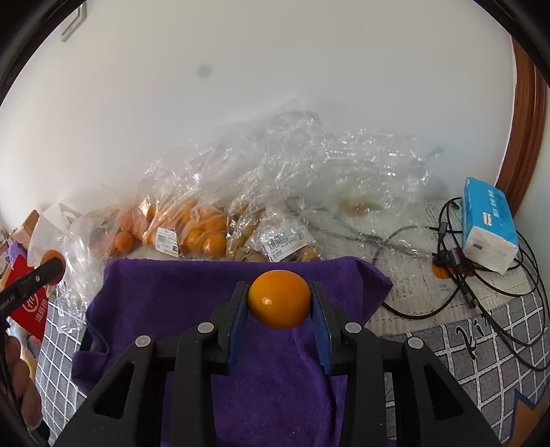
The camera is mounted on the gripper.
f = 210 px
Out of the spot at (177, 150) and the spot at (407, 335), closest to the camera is the spot at (407, 335).
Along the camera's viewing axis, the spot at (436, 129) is 23.0cm out.
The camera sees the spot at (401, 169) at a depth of 18.8cm.
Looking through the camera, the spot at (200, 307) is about 22.4cm away.
